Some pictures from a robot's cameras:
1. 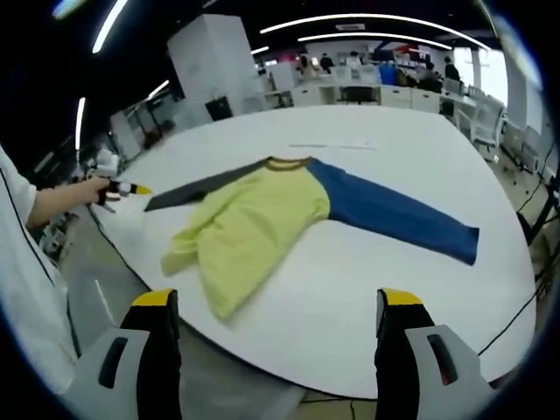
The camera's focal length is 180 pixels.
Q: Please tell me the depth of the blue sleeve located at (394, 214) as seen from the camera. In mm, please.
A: around 284 mm
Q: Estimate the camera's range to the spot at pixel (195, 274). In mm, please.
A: around 299 mm
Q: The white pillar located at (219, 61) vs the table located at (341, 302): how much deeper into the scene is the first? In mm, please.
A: around 1852 mm
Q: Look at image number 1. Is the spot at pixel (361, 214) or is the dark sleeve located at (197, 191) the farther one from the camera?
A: the dark sleeve located at (197, 191)
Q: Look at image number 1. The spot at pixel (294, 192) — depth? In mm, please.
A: around 393 mm
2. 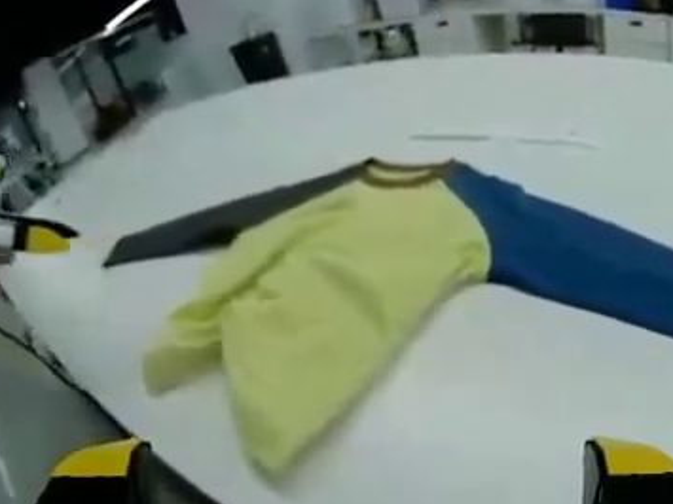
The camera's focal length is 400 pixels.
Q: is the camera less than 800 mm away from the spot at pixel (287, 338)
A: yes
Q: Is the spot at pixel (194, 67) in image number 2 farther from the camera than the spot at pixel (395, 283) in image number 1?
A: yes
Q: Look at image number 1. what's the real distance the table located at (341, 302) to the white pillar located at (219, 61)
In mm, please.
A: around 3180 mm
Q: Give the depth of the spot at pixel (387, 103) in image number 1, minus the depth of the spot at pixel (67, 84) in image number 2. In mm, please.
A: -2614 mm
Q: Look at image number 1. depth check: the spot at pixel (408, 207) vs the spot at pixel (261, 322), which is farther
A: the spot at pixel (408, 207)
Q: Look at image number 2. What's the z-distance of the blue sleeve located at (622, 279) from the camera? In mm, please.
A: around 281 mm
